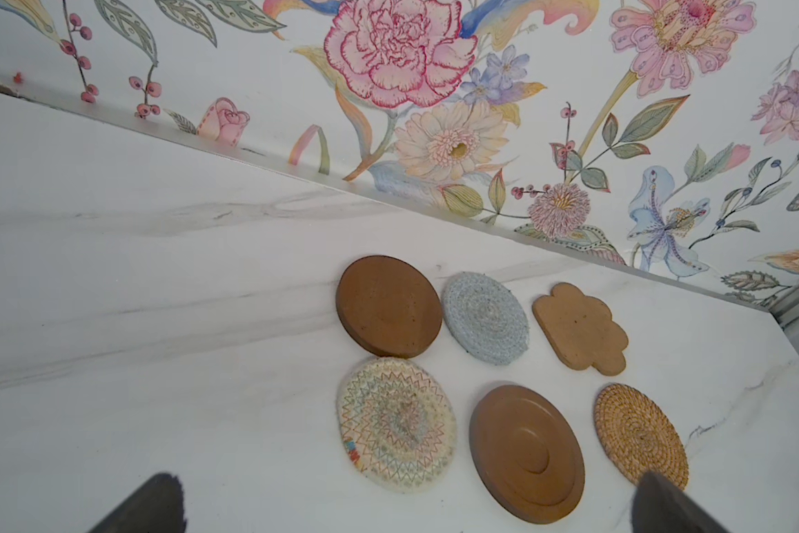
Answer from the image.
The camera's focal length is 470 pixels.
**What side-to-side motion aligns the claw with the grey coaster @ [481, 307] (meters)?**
0.078 m to the right, more or less.

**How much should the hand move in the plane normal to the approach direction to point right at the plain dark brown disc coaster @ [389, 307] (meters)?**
The alignment correction needed for the plain dark brown disc coaster @ [389, 307] in gripper coordinates is 0.018 m to the left and 0.170 m down.

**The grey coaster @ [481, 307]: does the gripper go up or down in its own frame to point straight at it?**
For pointing at the grey coaster @ [481, 307], the required vertical shift in the end effector's frame is down.

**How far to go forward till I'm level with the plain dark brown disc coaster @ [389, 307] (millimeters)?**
The plain dark brown disc coaster @ [389, 307] is 310 mm ahead.

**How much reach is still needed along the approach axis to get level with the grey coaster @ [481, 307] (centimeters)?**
35.4 cm in the pointing direction.

